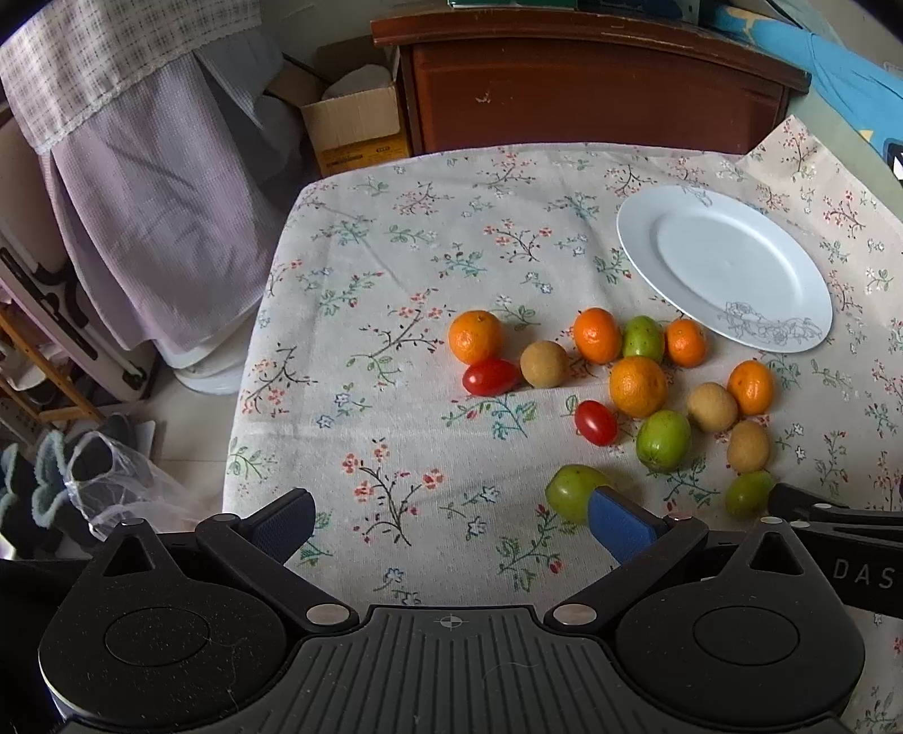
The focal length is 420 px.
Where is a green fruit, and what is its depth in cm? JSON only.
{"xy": [572, 490], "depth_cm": 17.7}
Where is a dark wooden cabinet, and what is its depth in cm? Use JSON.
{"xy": [587, 83], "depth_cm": 32.0}
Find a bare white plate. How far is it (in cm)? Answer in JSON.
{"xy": [722, 265], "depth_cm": 28.1}
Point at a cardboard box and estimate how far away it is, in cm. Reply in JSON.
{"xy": [350, 124], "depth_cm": 44.8}
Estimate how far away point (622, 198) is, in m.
0.342
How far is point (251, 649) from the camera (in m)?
0.049
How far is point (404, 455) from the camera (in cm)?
21.9
